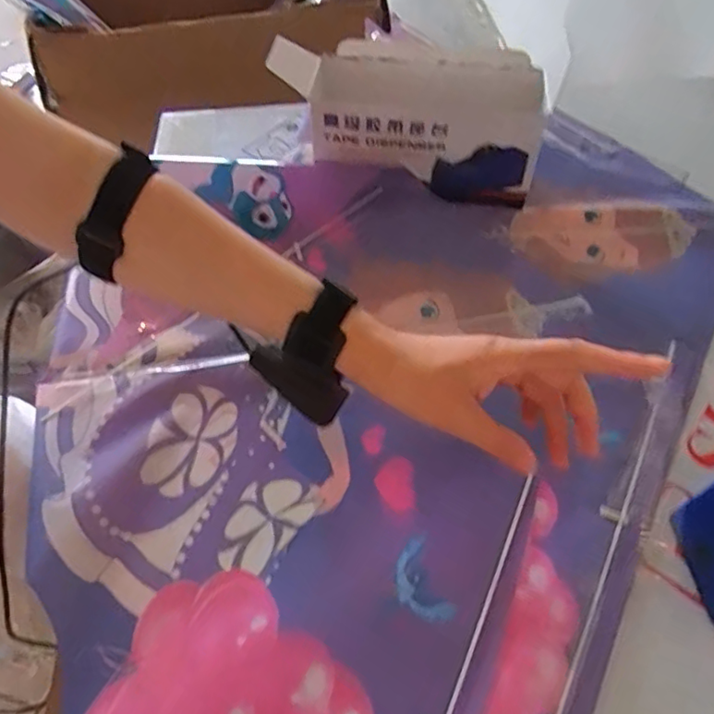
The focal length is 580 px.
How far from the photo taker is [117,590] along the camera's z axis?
1.180 ft

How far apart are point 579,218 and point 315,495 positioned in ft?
1.154

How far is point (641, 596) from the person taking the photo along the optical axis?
36.2 centimetres

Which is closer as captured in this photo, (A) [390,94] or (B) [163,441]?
(B) [163,441]

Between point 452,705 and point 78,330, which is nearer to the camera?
point 452,705

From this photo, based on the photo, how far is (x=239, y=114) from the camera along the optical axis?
0.668 meters

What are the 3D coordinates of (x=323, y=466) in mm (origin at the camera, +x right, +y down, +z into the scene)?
(-24, 79, 413)

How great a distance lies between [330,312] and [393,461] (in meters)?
0.125

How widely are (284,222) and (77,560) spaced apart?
0.327m

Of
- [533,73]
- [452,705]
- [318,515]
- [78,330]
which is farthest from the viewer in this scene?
[533,73]

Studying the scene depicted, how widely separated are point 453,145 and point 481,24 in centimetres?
153.3

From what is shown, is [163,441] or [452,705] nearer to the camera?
[452,705]

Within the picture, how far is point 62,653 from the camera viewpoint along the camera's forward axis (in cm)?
33.7

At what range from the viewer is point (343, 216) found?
53.7 centimetres

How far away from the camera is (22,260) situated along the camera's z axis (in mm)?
1022

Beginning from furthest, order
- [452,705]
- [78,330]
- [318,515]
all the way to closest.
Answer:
1. [78,330]
2. [318,515]
3. [452,705]

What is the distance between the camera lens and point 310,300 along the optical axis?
353 millimetres

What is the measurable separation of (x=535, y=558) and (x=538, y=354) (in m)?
0.143

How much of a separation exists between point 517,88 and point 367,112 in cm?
13.6

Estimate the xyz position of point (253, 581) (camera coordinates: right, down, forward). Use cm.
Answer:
(-6.5, 14.2, 36.4)

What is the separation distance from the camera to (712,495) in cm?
34.2

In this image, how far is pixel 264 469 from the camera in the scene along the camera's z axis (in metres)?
0.412

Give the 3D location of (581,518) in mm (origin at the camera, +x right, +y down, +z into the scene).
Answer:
(150, 108, 388)
